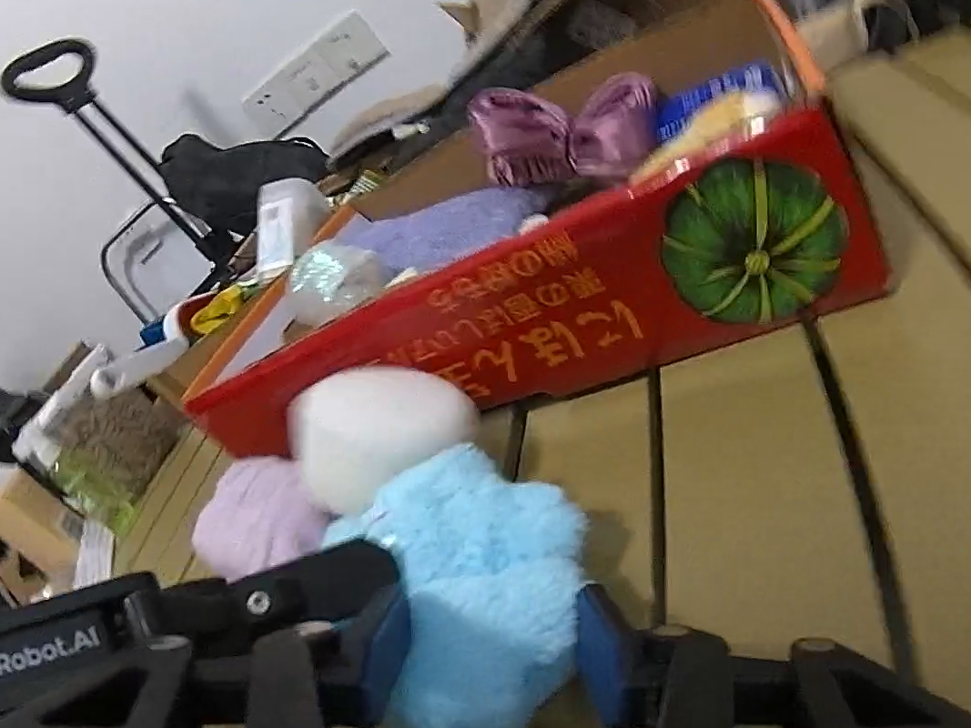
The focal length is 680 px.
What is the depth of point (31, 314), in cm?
130.5
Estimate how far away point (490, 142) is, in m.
0.340
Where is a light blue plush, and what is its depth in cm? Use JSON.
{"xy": [487, 550], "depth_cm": 16.0}
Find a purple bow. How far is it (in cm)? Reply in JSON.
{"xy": [527, 139], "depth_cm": 34.8}
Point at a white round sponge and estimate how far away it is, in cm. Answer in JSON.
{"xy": [360, 427], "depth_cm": 21.6}
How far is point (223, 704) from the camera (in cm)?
8.6
